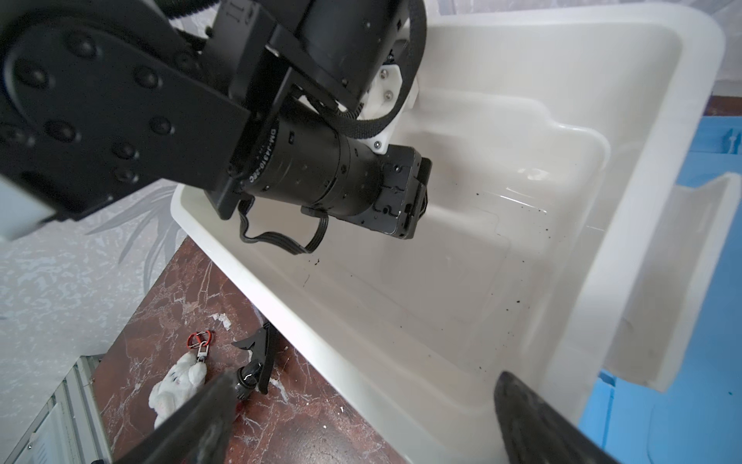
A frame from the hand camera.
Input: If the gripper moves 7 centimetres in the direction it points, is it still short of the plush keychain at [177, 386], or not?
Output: Yes.
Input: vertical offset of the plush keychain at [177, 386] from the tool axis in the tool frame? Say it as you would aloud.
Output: Twenty-three centimetres down.
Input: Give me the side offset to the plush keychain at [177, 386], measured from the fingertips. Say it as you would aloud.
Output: Twenty-three centimetres left.
